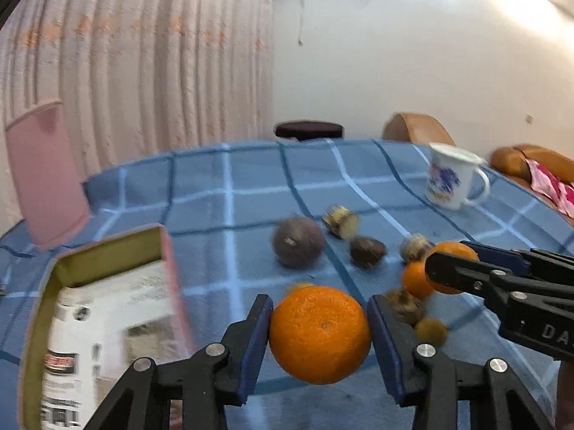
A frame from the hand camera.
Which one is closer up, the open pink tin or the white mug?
The open pink tin.
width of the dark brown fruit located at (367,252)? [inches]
Roughly 1.4 inches.
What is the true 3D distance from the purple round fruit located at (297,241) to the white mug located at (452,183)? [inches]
Roughly 11.5 inches.
